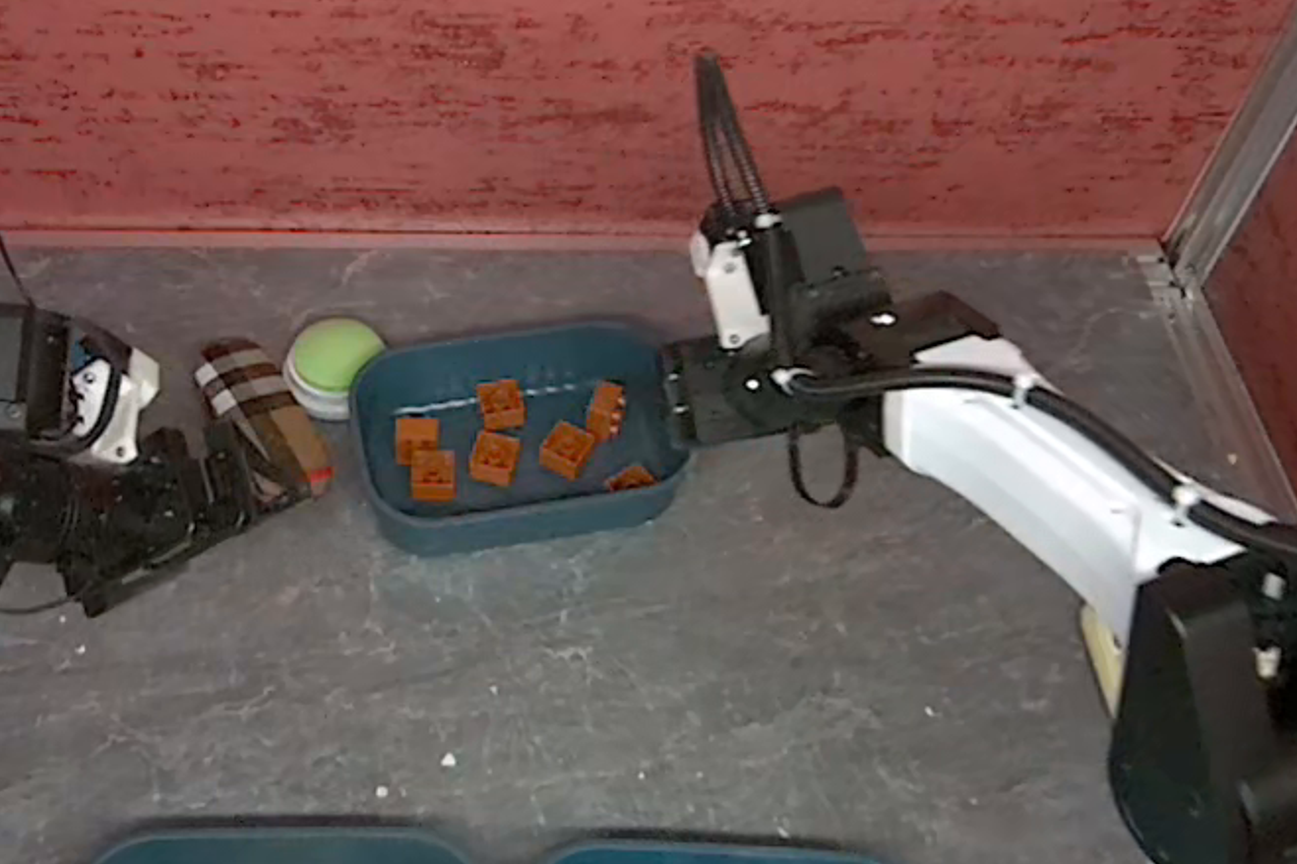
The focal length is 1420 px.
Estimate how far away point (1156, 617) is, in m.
0.53
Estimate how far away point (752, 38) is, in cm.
112.1
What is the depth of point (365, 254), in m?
1.25
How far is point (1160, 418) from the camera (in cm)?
114.1
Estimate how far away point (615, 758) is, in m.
0.95
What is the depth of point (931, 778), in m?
0.94
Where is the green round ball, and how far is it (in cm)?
(319, 365), 112.5 cm
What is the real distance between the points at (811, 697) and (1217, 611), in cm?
48.1
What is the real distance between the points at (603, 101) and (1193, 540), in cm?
69.9
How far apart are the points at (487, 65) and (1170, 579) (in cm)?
72.9
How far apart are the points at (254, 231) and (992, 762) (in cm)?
74.3
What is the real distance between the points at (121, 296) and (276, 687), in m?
0.40
